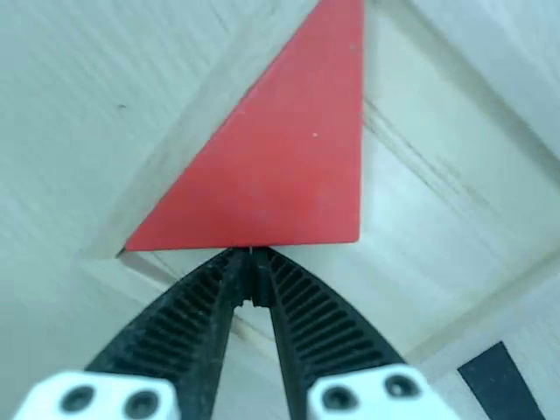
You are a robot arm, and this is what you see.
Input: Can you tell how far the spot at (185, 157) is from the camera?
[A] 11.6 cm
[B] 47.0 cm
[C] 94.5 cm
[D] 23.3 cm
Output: [A]
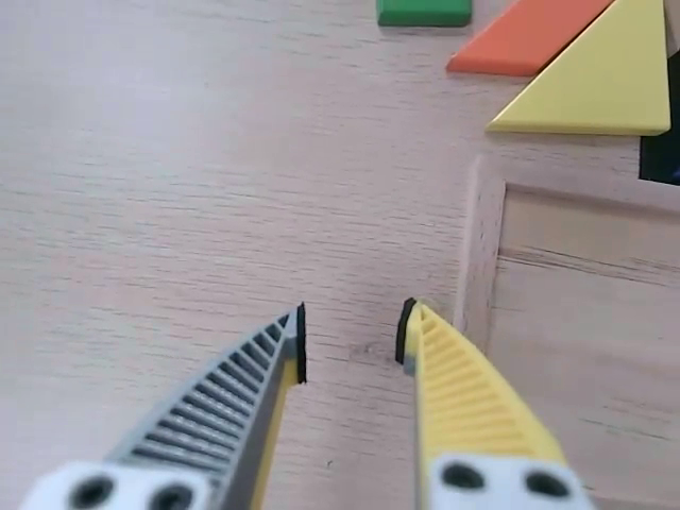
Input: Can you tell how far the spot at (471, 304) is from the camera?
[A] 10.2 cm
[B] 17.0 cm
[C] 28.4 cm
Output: [B]
